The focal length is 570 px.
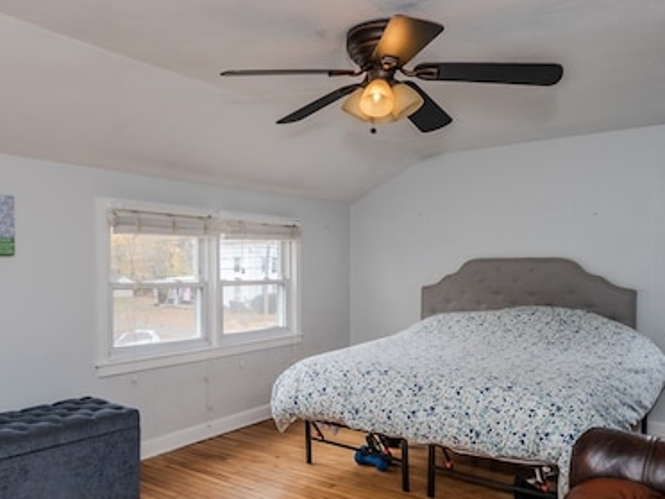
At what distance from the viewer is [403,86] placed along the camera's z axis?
7.84 feet

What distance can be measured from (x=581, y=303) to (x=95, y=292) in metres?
3.80

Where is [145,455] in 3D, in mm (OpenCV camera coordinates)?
(-1340, 1471, 3932)

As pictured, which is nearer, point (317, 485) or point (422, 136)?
point (317, 485)

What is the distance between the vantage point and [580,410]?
2.77 meters

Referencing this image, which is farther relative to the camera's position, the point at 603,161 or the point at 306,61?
the point at 603,161

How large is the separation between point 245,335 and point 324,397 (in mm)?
1680

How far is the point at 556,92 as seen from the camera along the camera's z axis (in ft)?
12.3

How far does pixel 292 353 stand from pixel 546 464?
300 cm

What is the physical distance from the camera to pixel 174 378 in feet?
13.8

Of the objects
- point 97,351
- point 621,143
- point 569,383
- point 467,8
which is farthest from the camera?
point 621,143

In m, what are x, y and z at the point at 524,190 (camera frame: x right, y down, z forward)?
(1.70, -0.52, 5.15)

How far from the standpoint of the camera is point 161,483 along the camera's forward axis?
3518mm

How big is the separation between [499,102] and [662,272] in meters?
1.95

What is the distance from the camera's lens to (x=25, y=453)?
2.72m

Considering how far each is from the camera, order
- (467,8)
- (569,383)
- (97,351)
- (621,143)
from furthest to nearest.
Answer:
(621,143) → (97,351) → (569,383) → (467,8)

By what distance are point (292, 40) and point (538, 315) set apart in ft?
9.86

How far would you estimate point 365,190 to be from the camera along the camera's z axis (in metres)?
5.92

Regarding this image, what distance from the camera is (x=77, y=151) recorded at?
3485 millimetres

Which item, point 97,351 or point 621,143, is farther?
point 621,143

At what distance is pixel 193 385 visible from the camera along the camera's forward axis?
4.37 meters

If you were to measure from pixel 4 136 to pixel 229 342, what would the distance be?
238 cm

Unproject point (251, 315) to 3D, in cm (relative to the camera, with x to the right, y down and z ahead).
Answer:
(-75, 61, 513)
